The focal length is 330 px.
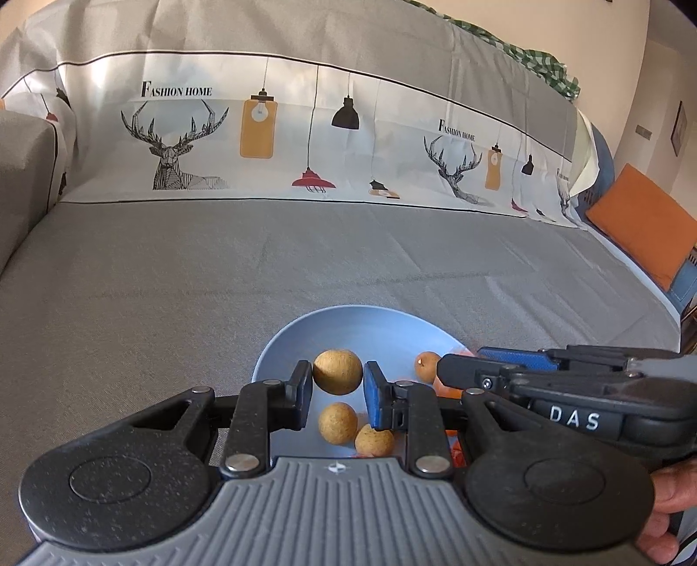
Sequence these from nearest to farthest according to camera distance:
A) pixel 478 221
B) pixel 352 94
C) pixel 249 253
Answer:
pixel 249 253
pixel 352 94
pixel 478 221

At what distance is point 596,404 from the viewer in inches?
3.21

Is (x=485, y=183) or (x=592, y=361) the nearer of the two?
(x=592, y=361)

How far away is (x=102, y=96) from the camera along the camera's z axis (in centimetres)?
35.3

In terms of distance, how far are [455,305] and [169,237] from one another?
35.1 cm

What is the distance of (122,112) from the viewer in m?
0.392

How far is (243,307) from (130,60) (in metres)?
0.474

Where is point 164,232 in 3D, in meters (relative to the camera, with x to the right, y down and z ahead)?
(-0.215, -0.071, 0.351)

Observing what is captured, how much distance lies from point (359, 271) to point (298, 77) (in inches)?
15.46

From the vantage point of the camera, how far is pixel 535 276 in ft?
1.637

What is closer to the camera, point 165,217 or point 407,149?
point 165,217

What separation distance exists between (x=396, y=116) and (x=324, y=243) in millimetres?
383

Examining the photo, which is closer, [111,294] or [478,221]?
[111,294]

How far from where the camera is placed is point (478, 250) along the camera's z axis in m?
0.511

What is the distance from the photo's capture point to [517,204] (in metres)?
0.836

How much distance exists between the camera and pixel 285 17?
1.401 feet

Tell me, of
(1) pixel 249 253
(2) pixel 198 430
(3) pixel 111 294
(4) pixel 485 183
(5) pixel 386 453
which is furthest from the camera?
(4) pixel 485 183

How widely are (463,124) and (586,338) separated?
55.8cm

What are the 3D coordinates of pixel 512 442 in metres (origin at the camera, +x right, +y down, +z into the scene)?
(0.040, 0.036, 0.063)

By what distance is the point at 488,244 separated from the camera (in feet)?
1.797

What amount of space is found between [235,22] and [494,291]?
61.4 centimetres

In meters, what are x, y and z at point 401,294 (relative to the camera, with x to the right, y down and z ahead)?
(0.069, 0.004, 0.366)

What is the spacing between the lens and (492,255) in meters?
0.513
